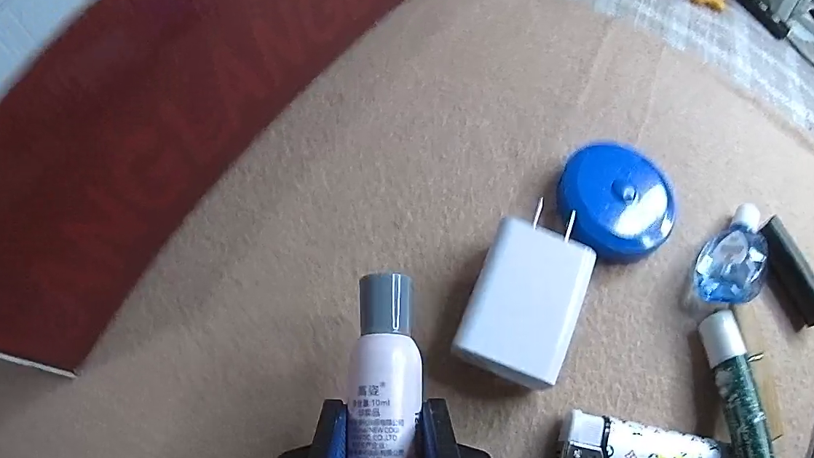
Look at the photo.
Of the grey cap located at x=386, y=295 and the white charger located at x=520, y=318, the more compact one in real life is the grey cap.
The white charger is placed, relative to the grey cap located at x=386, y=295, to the right in this shot.
